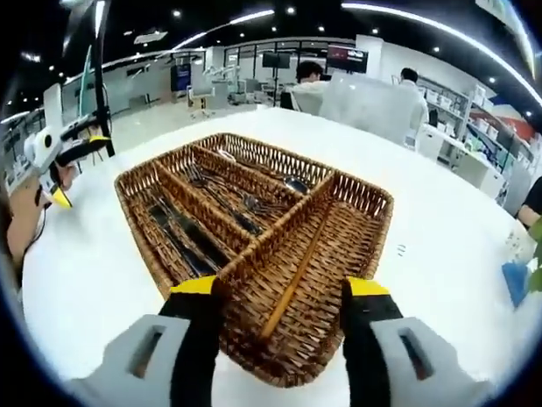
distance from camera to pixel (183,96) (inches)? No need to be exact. About 174 inches from the camera.
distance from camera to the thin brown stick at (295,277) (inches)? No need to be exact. About 7 inches from the camera.
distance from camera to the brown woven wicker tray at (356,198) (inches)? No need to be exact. About 10 inches from the camera.
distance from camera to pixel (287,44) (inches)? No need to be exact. About 154 inches from the camera.
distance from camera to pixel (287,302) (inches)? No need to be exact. About 6 inches from the camera.
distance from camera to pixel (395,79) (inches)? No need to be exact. About 120 inches from the camera.
